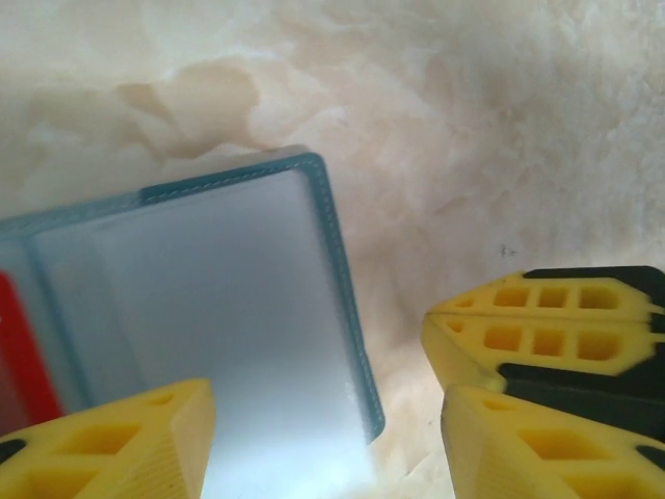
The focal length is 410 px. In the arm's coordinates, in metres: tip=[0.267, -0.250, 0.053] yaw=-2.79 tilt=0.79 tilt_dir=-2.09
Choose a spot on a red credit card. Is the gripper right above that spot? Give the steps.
Red credit card: pixel (22, 363)
Where the gripper would land: (254, 368)
Error right in the picture ≈ -0.057 m
Error up in the picture ≈ 0.009 m
Picture right, in the arm's axes = (cos(yaw), sin(yaw)) = (cos(-2.79), sin(-2.79)) = (-0.939, -0.344)
Picture up, in the arm's axes = (-sin(yaw), cos(yaw)) = (0.344, -0.939)
Move = error right × picture right + error up × picture up = -0.057 × (-0.939, -0.344) + 0.009 × (0.344, -0.939) = (0.057, 0.011) m
Target = tip + move = (0.267, -0.250) + (0.057, 0.011) = (0.324, -0.239) m
Distance to move = √(0.057² + 0.011²) = 0.058 m
Lined up (within 0.02 m)? 0.058 ≥ 0.02, so no
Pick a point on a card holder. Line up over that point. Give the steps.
Card holder: pixel (211, 276)
Where the gripper would land: (254, 368)
Error right in the picture ≈ -0.014 m
Error up in the picture ≈ 0.029 m
Picture right, in the arm's axes = (cos(yaw), sin(yaw)) = (cos(-2.79), sin(-2.79)) = (-0.939, -0.344)
Picture up, in the arm's axes = (-sin(yaw), cos(yaw)) = (0.344, -0.939)
Move = error right × picture right + error up × picture up = -0.014 × (-0.939, -0.344) + 0.029 × (0.344, -0.939) = (0.023, -0.022) m
Target = tip + move = (0.267, -0.250) + (0.023, -0.022) = (0.290, -0.272) m
Distance to move = √(0.023² + (-0.022)²) = 0.032 m
Lined up before the move (within 0.02 m)? 0.032 ≥ 0.02, so no
